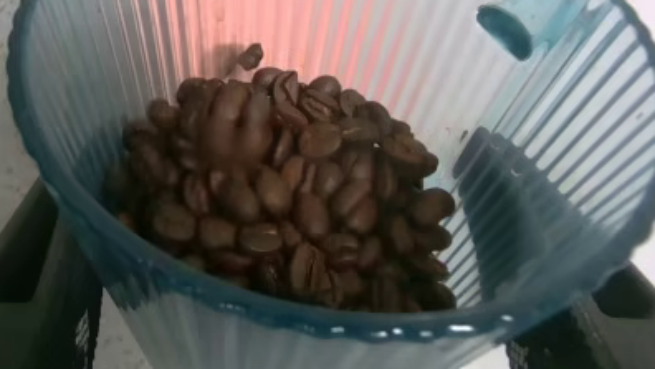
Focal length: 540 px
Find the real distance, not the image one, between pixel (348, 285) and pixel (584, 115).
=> 0.055 metres.
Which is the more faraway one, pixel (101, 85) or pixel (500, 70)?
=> Pixel (500, 70).
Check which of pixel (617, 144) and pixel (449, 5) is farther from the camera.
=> Pixel (449, 5).
